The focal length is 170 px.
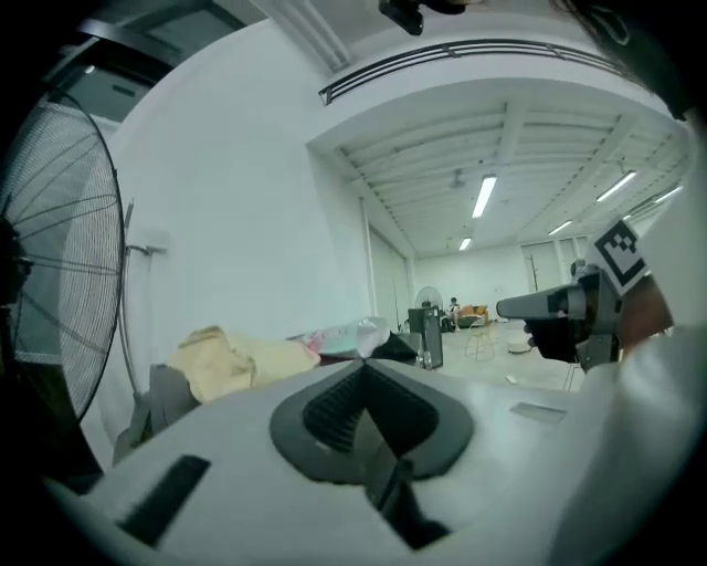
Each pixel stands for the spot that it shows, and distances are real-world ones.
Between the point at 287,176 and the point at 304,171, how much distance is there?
0.755 ft

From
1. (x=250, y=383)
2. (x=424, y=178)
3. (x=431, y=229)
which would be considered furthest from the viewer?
(x=431, y=229)

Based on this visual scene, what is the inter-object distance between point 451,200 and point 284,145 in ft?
9.15

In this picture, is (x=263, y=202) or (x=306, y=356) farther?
(x=263, y=202)

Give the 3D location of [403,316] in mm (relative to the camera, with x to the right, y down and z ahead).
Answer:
(1227, 934, 4278)

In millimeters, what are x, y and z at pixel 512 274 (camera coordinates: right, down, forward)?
(4934, -217, 4209)

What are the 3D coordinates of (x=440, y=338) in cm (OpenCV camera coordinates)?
(136.6, 94.8, 251.5)

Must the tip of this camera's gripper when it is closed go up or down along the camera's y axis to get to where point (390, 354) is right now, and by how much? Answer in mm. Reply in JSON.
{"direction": "down", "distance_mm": 95}

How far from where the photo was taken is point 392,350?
0.33 meters

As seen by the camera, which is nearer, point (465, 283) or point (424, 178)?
point (424, 178)

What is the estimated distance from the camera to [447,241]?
466.3 centimetres

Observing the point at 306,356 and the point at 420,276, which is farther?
the point at 420,276

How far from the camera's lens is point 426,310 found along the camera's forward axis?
2.54m

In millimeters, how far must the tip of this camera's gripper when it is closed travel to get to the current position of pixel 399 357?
236

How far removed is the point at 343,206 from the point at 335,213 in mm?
235

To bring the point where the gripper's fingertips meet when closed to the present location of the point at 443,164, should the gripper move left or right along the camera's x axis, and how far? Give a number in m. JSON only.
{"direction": "right", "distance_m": 1.105}

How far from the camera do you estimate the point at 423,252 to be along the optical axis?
5573 millimetres

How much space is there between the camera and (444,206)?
281.0 centimetres

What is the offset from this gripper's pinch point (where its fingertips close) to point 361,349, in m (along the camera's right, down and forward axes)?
(0.001, 0.085, 0.212)

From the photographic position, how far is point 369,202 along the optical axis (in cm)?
244.4

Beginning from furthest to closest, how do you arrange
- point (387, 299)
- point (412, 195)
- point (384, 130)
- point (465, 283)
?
1. point (465, 283)
2. point (387, 299)
3. point (412, 195)
4. point (384, 130)

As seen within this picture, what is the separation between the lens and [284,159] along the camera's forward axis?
3.261 ft

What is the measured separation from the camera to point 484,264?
4.67 m

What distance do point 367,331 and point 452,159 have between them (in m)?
2.41

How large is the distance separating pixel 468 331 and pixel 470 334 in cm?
103.4

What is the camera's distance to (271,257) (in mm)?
875

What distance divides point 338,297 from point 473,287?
514.2cm
